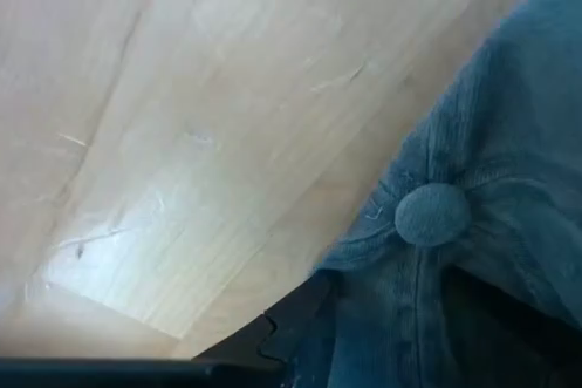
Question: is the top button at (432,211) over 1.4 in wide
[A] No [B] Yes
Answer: A

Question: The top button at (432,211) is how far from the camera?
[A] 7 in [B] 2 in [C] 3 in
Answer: C

